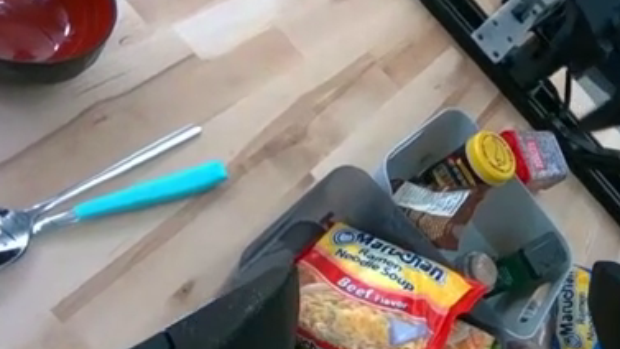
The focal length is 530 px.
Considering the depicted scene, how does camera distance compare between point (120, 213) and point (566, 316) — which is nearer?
point (120, 213)

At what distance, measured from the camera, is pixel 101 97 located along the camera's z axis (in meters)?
0.44

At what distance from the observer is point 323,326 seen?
35.8cm

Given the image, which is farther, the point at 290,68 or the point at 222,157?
the point at 290,68

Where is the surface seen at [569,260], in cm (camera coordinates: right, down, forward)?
(24.4, 8.1, 46.7)

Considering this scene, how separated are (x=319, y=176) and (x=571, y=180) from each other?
0.38m

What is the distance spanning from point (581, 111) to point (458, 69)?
233 mm

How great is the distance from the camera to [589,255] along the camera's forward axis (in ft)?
2.03

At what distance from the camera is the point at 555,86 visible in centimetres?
68.7

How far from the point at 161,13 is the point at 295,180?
0.611ft

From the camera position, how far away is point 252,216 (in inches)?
17.55

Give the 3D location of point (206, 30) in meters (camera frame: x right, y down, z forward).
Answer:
(-0.092, -0.131, 0.510)

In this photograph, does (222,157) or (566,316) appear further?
(566,316)

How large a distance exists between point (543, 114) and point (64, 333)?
59.2 centimetres

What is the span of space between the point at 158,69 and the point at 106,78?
0.139ft

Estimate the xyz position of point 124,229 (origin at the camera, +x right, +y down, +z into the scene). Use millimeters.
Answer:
(-128, 39, 398)

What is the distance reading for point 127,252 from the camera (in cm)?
39.2

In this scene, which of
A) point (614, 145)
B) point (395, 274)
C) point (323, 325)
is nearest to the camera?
point (323, 325)

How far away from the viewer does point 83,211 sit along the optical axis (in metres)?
0.38

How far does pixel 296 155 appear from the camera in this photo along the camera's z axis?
0.49 metres

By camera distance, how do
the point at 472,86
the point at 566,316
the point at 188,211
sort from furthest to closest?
the point at 472,86 > the point at 566,316 > the point at 188,211

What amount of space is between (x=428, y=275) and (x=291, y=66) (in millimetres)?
257

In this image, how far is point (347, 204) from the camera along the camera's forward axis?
0.43 m
